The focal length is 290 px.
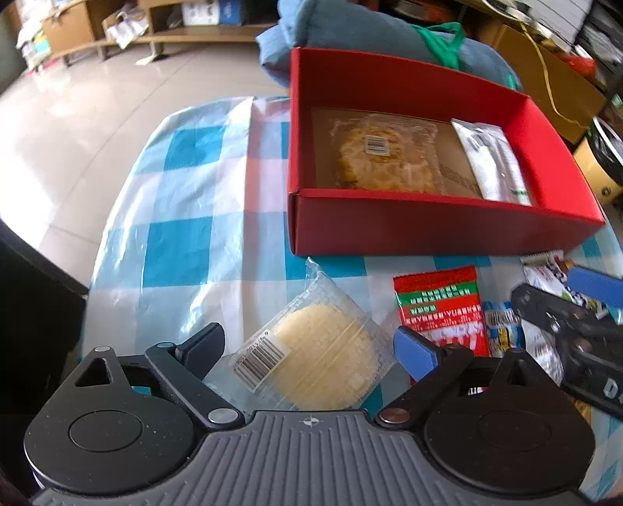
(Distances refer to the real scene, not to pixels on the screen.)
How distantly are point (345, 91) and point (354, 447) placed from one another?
0.947 ft

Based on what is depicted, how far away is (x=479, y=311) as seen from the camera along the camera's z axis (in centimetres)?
16.5

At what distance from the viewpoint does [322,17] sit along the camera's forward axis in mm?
211

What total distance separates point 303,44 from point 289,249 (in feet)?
0.665

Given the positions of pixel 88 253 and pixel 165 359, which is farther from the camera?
pixel 88 253

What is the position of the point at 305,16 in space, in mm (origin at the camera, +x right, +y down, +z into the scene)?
(-6, -240, 206)

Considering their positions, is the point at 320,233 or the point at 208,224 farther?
the point at 208,224

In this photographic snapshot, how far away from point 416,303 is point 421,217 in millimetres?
56

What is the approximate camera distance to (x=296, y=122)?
15.9 cm

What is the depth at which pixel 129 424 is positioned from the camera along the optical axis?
0.162 feet

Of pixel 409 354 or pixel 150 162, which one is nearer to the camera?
pixel 409 354

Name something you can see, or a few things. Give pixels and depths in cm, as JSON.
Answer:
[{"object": "pale cake packet", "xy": [322, 357], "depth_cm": 11.8}, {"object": "red box", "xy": [428, 230], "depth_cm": 17.0}]

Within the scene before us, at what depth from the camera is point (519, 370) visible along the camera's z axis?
0.074 metres

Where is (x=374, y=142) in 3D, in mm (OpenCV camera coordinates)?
(49, -94, 207)

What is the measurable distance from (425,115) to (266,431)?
0.322 m

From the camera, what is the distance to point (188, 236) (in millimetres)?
200

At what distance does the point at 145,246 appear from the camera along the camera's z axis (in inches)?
7.72

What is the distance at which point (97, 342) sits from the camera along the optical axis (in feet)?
0.541
